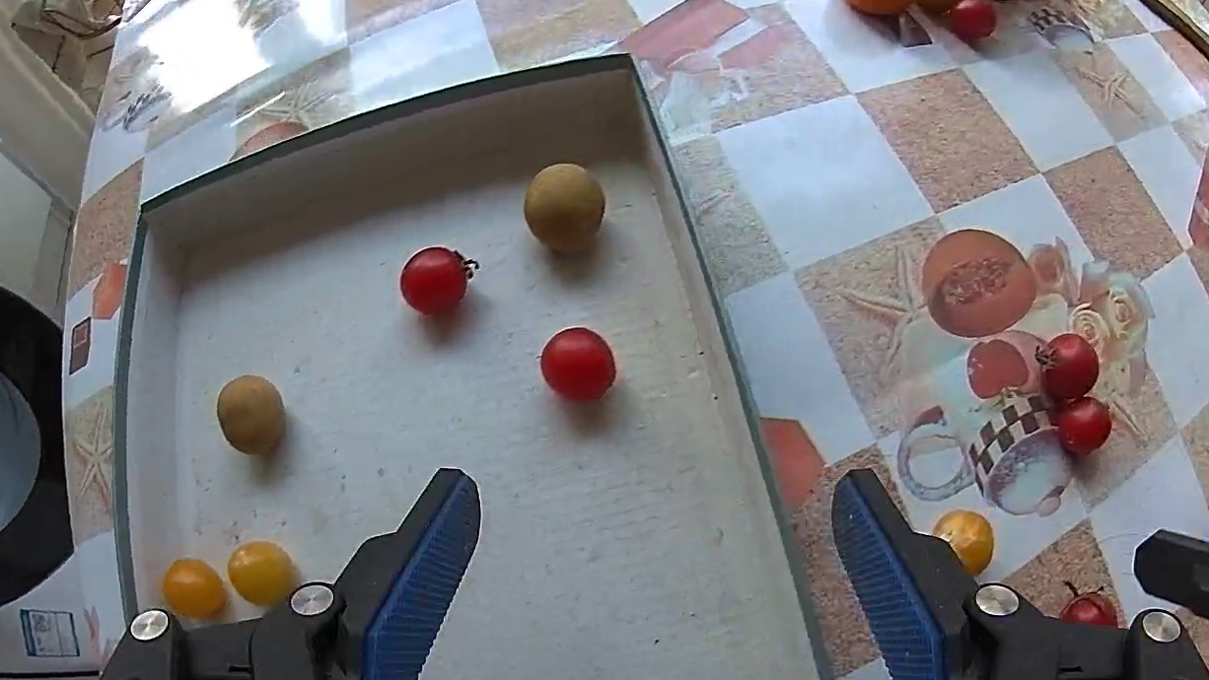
> Counting sideways only, which of the round red tomato @ (x=1068, y=362) or the red cherry tomato @ (x=575, y=362) sits farther from the right side of the frame? Return JSON.
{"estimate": "the red cherry tomato"}
> If this photo were mirrored top-to-bottom, would the red cherry tomato @ (x=575, y=362) appear on the left or right of the round red tomato @ (x=1068, y=362)? Return JSON.
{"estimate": "left"}
